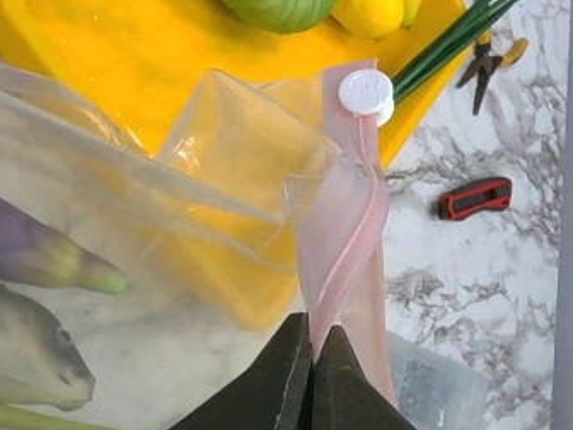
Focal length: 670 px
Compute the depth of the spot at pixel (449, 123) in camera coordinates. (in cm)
69.9 cm

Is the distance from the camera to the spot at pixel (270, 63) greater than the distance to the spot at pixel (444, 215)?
no

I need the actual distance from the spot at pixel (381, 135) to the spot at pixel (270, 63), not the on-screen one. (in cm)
10.4 cm

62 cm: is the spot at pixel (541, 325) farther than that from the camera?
yes

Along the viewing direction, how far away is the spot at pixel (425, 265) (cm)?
66.4 cm

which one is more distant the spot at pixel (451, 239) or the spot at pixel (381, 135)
the spot at pixel (451, 239)

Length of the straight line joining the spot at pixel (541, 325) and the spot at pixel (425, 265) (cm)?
29.3 cm

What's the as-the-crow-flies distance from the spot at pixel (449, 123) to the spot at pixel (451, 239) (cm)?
12.2 cm

